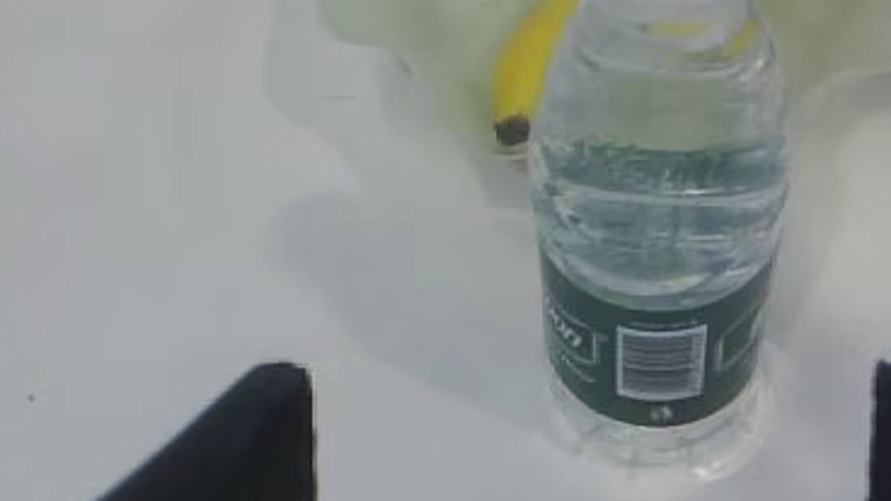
what's the side-to-side gap from the fingers to the bottle seen at (657, 134)
Use a full sentence.
The left/right displacement of the bottle seen at (657, 134) relative to the tool tip is 1.4 cm right.

What is the remaining forward travel for the fingers to reach the bottle seen at (657, 134)? Use a full sentence.
Projected onto the approach axis, the distance from the fingertips to the bottle seen at (657, 134) comes to 12.3 cm.

